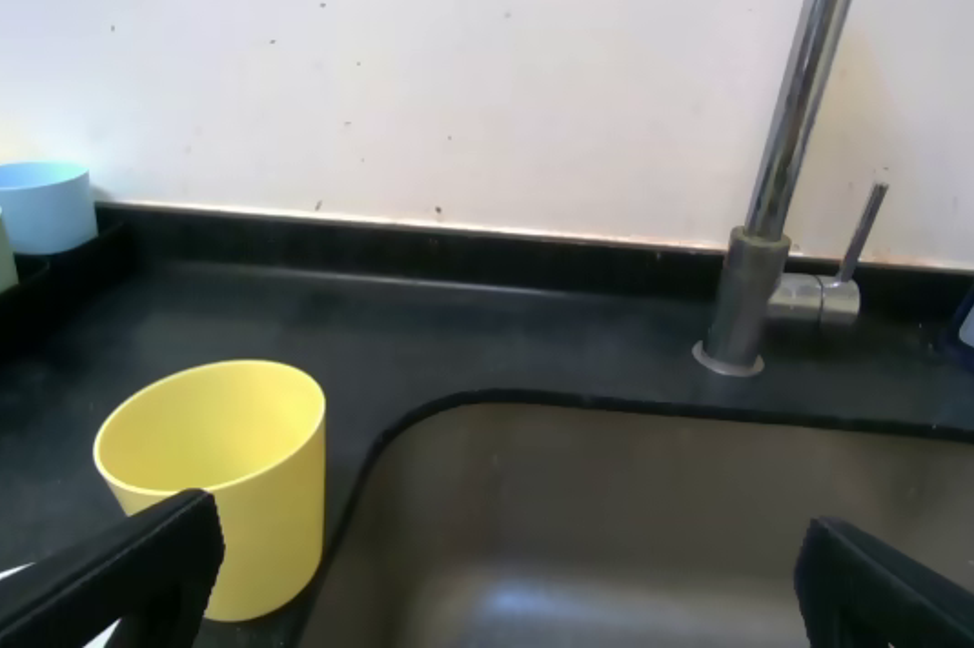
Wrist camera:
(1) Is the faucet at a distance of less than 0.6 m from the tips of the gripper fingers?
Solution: Yep
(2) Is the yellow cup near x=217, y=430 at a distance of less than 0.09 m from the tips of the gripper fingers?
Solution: Nope
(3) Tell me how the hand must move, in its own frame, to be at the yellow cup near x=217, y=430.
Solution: Left by 0.127 m / down by 0.083 m / forward by 0.130 m
